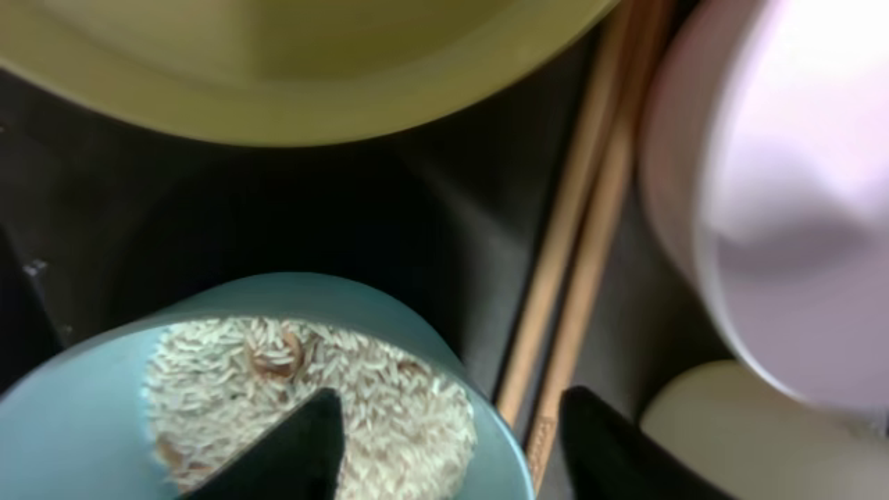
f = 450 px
Where, left or right, would the light blue bowl near 75,442 be in a top-bottom flipped copy of the picture?
Left.
Relative to the yellow plate near 239,71, is the camera's pointing error a rightward one?
Yes.
